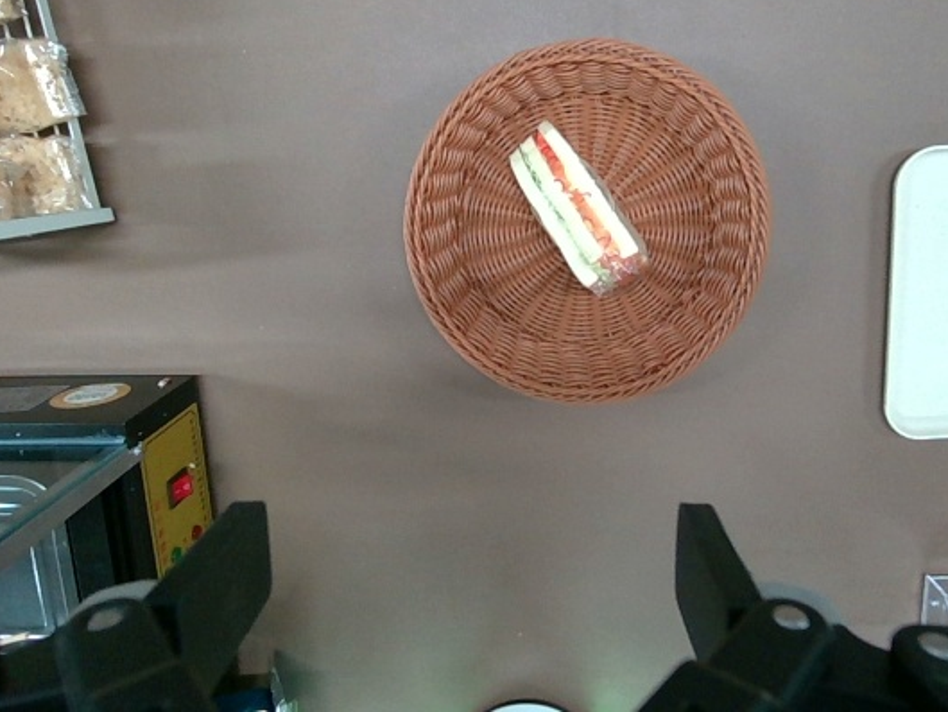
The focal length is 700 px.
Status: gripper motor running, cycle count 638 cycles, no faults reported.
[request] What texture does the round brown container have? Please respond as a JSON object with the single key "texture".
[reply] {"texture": "woven wicker"}
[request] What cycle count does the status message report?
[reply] The status message reports a count of 638 cycles.
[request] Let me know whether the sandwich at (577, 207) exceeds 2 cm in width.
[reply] Yes
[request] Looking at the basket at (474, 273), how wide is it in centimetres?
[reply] ~29.1 cm
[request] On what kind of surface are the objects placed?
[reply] A plain greyish-brown surface
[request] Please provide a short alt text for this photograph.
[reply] A robotic gripper is positioned above a surface holding a round woven basket with a wrapped sandwich inside.
